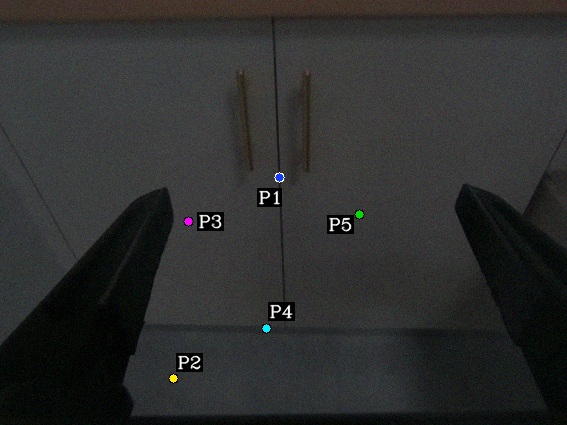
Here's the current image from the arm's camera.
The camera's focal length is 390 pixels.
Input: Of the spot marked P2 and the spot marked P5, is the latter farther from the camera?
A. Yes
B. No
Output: B
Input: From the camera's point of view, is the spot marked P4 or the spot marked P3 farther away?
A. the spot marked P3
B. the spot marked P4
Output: B
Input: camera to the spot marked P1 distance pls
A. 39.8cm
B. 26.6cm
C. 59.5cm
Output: C
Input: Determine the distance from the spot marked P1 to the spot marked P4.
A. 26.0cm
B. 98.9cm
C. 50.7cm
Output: C
